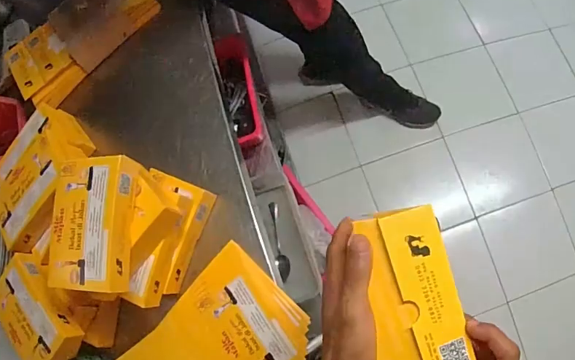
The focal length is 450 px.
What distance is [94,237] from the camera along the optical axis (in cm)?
47.7

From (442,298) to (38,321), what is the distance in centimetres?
52.2

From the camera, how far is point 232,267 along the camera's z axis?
617 millimetres

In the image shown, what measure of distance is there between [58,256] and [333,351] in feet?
1.153

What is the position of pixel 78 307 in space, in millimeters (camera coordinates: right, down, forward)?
(-311, 167, 582)

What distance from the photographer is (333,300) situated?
351 mm

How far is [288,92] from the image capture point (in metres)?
1.584

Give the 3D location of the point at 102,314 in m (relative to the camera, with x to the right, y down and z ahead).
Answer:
(-0.289, 0.188, 0.621)

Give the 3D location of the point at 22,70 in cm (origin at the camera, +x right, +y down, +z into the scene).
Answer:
(-52.4, -23.4, 74.8)

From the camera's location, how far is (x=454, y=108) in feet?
4.812

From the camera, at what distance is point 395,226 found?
34.4 cm

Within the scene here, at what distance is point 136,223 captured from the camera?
52.0 centimetres

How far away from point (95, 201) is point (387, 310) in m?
0.349

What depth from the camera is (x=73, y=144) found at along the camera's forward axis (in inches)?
25.89

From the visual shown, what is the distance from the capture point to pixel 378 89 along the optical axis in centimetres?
135.6
